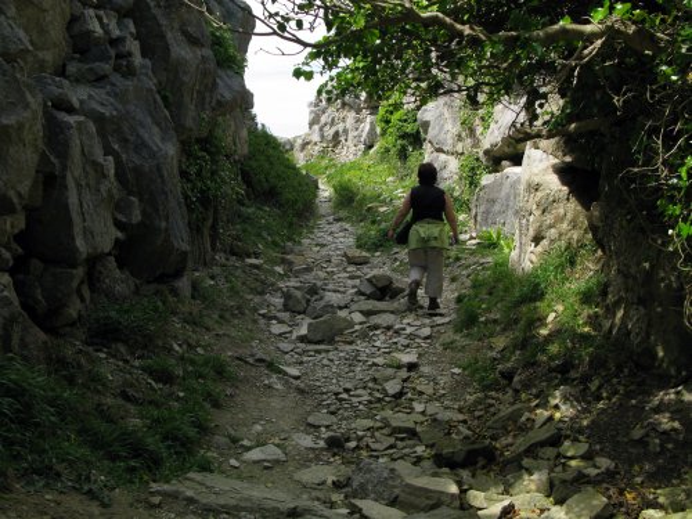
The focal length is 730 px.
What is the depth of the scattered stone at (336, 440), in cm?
735.5
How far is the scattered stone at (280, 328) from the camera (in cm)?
1100.8
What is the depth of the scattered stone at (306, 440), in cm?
742.6
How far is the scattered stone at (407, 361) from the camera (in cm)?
951.6
